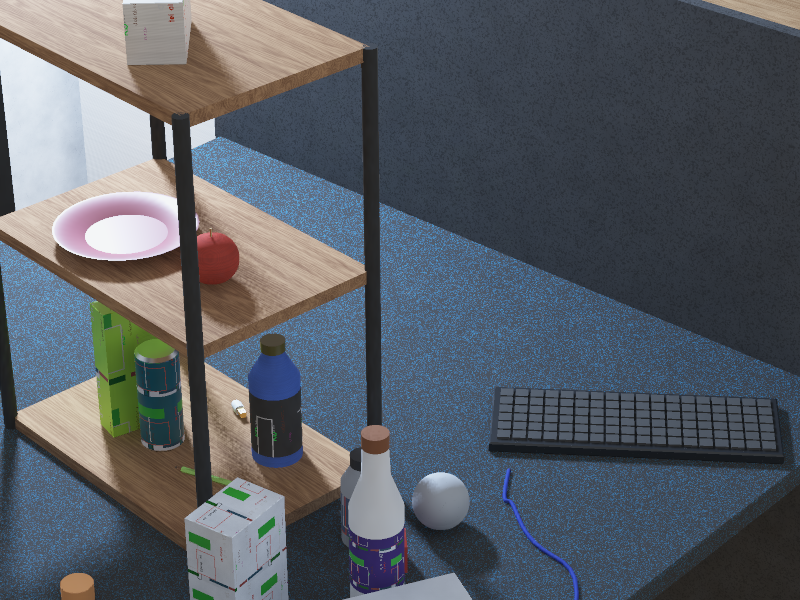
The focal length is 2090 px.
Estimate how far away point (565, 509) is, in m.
2.462
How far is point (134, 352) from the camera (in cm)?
249.2
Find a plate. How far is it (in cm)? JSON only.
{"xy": [120, 226], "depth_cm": 245.7}
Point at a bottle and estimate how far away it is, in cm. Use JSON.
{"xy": [376, 520], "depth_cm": 220.9}
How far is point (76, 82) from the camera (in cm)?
380.3
